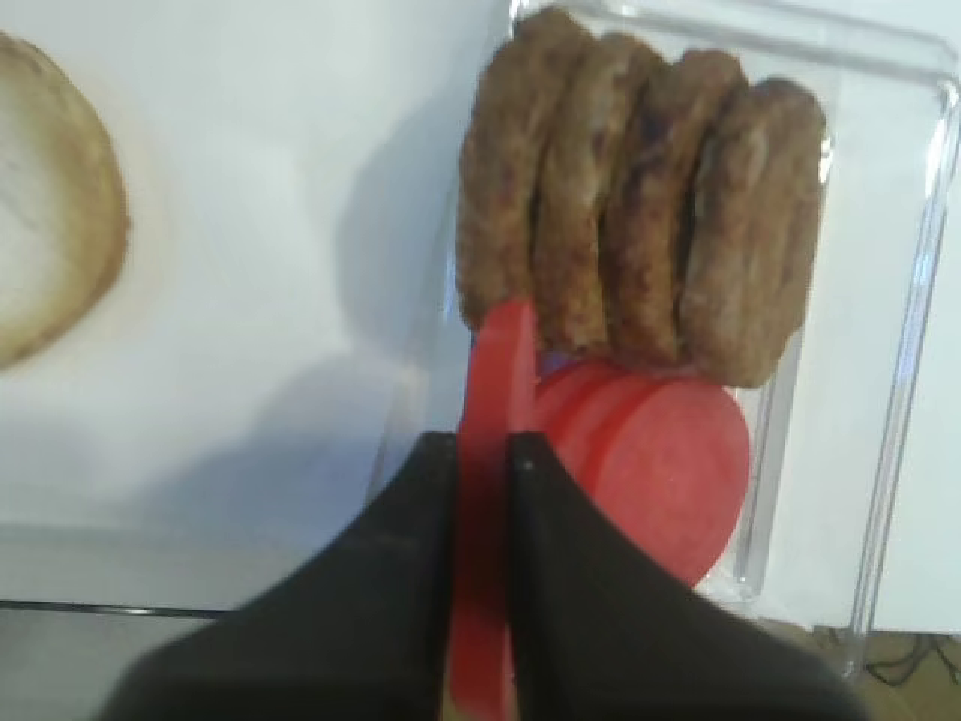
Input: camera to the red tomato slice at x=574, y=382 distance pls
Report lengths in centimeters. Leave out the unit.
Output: 21.8
